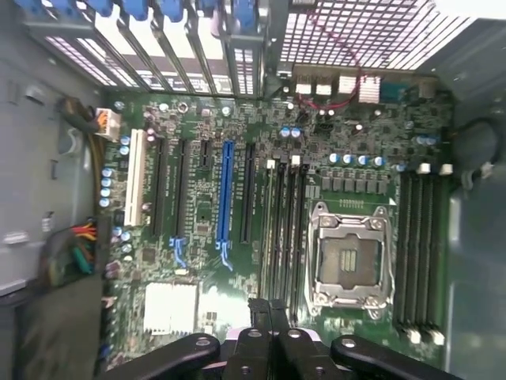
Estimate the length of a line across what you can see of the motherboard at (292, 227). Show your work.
Physical size ≈ 30.0 cm
Endpoints: (115, 228), (443, 227)
Size in pixels = √((443 - 115)² + (228 - 227)²) = 328 px
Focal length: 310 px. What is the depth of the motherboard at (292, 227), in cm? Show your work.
Distance from the camera = focal length · physical size / size in pixels = 310 · 30.0 / 328 = 28.4 cm
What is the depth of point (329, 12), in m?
0.18
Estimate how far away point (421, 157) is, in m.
0.29
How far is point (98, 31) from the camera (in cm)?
18.6
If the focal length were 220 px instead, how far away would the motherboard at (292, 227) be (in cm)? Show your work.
Distance from the camera = focal length · physical size / size in pixels = 220 · 30.0 / 328 = 20.1 cm
